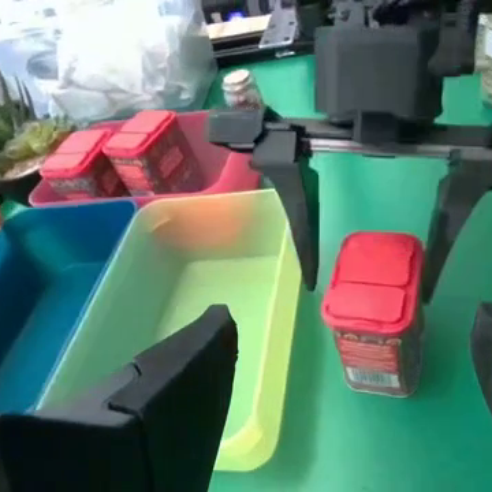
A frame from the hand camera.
fingertip-to-red-lidded tin near [78, 171] distance ... 372 mm
fingertip-to-red-lidded jar near [372, 308] distance ... 115 mm
